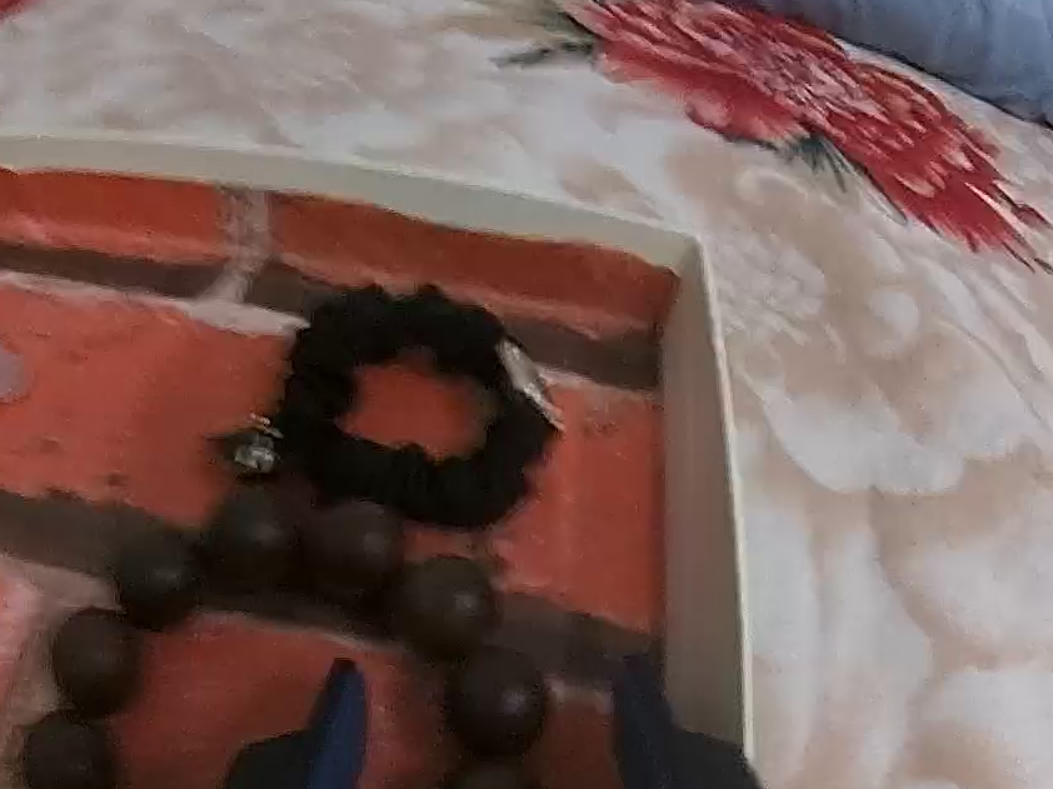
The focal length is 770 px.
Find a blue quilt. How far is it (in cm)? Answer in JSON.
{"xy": [1049, 10], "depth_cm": 36.9}
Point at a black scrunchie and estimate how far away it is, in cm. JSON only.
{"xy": [362, 326], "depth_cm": 17.0}
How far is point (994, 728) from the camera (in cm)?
14.0
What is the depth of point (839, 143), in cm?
30.5
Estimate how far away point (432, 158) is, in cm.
23.7
